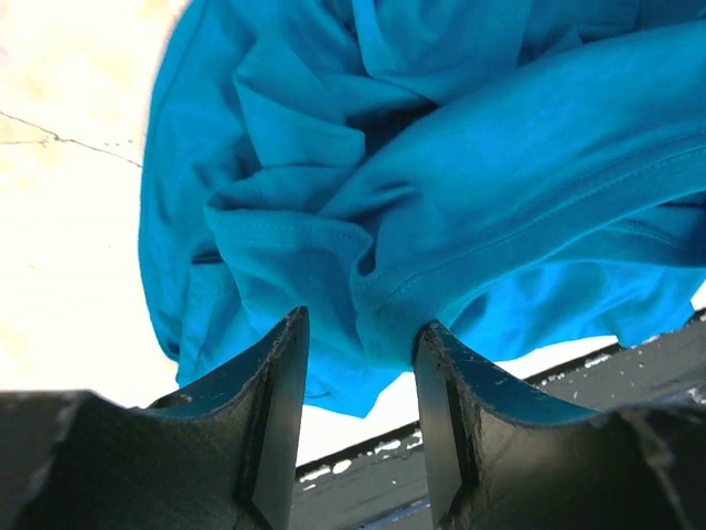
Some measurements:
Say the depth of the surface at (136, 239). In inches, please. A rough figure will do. It's 8 in away.
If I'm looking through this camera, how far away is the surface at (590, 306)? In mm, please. The depth is 217 mm.
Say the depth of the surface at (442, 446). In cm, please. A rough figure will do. It's about 10 cm away.
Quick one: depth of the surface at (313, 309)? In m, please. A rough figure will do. Roughly 0.17 m from the viewpoint.
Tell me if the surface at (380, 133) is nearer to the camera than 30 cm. Yes.
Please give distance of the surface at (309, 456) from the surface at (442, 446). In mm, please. Estimated: 187 mm.
